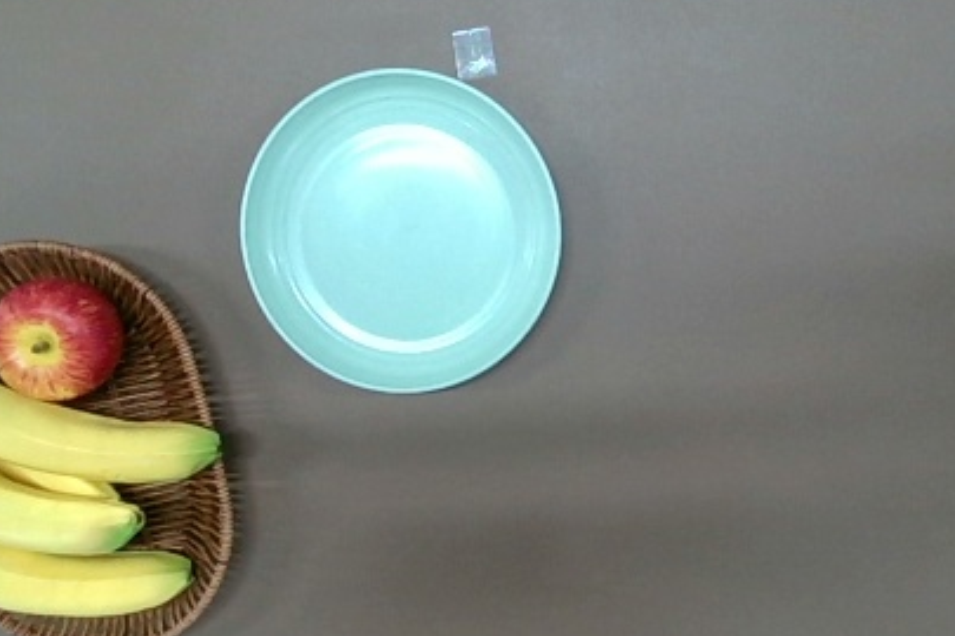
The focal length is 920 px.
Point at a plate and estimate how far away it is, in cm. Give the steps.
Location: (402, 210)
Edge pixels: (400, 69), (400, 392)
Apparent size = 392 − 69 = 323 px
True size ≈ 20.0 cm
Distance from the camera = focal length × true size ÷ apparent size = 920 × 20.0 ÷ 323 = 57.0 cm
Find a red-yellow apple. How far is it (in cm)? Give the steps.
Location: (55, 335)
Edge pixels: (55, 279), (55, 399)
Apparent size = 399 − 279 = 120 px
True size ≈ 7.3 cm
Distance from the camera = focal length × true size ÷ apparent size = 920 × 7.3 ÷ 120 = 56.0 cm
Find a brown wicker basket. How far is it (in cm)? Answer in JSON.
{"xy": [159, 382], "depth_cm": 59.5}
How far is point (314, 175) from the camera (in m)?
0.577
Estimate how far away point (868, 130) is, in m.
0.557
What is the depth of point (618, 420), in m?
0.594
